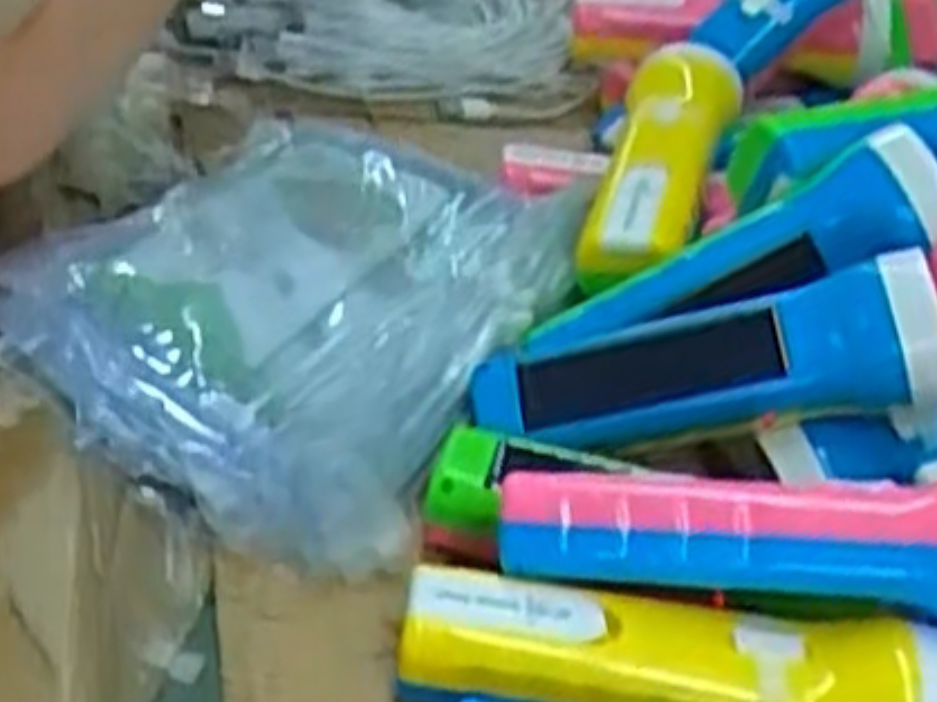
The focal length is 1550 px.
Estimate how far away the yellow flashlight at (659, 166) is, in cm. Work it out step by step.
Edges: (684, 42), (602, 286)
True size ≈ 11.0 cm
Size in pixels = √((684 − 602)² + (286 − 42)²) = 257 px
Distance from the camera = focal length × true size / size in pixels = 1550 × 11.0 / 257 = 66.3 cm
